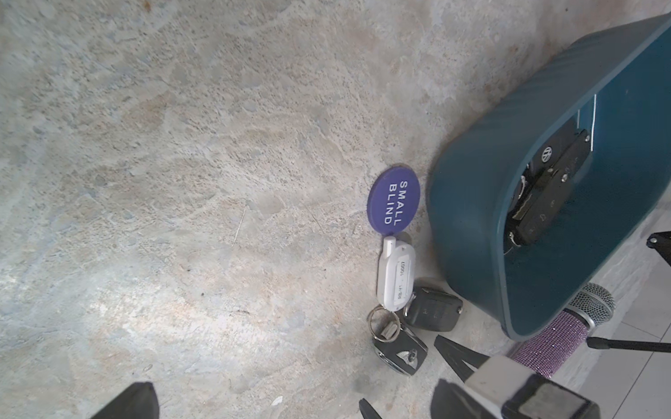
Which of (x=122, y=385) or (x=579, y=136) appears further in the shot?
(x=579, y=136)

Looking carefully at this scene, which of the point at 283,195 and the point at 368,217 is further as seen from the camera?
the point at 368,217

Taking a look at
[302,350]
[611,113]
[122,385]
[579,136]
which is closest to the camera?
[122,385]

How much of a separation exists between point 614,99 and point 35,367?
481mm

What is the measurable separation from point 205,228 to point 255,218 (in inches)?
1.11

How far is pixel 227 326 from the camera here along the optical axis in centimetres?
17.4

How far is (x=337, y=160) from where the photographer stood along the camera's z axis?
189 mm

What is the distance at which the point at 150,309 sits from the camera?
0.480ft

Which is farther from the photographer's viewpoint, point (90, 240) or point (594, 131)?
point (594, 131)

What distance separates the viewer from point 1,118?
3.89 inches

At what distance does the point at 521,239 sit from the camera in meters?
0.284

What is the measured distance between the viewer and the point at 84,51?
0.109m

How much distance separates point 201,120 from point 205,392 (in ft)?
0.512

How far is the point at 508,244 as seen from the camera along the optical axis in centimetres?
29.3

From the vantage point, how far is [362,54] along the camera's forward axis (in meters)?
0.180

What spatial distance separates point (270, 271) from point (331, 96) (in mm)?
104

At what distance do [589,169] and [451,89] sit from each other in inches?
8.95

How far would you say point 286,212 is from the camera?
0.583 feet

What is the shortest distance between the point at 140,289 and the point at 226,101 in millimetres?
100

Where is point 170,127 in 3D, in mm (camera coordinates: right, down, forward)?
(-78, -36, 132)

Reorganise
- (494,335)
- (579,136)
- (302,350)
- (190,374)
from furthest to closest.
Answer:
1. (494,335)
2. (579,136)
3. (302,350)
4. (190,374)

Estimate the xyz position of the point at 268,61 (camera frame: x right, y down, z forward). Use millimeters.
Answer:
(-35, -69, 151)

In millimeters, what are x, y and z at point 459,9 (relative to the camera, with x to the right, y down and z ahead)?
(78, -121, 213)
